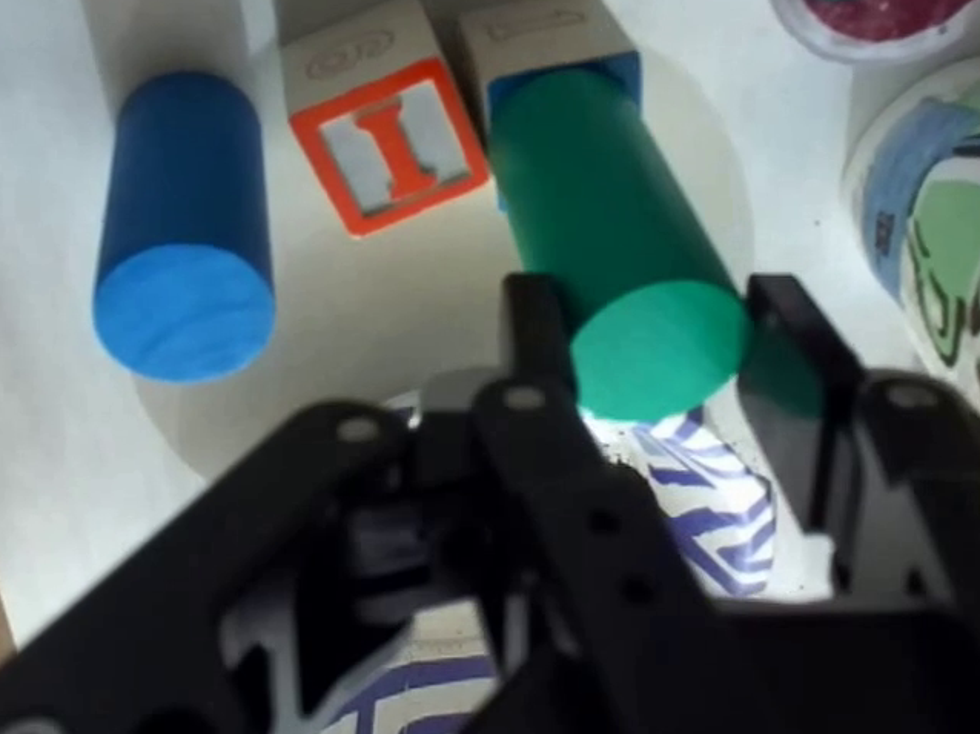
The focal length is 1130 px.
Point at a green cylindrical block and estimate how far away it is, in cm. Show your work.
Pixel: (609, 232)
Edges: (541, 273), (691, 210)
Size in pixels = √((691 - 541)² + (273 - 210)²) = 163 px
Real size ≈ 2.4 cm
Distance from the camera = focal length · real size / size in pixels = 1130 · 2.4 / 163 = 16.6 cm
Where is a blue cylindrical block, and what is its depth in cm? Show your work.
Pixel: (185, 301)
Edges: (105, 227), (268, 227)
Size in pixels = 268 - 105 = 163 px
Real size ≈ 2.6 cm
Distance from the camera = focal length · real size / size in pixels = 1130 · 2.6 / 163 = 18.0 cm
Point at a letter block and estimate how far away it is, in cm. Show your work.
Pixel: (383, 129)
Edges: (339, 25), (420, 212)
Size in pixels = √((420 - 339)² + (212 - 25)²) = 204 px
Real size ≈ 3.9 cm
Distance from the camera = focal length · real size / size in pixels = 1130 · 3.9 / 204 = 21.6 cm
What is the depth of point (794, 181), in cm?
26.4
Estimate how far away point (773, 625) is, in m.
0.095
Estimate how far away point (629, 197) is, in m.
0.170
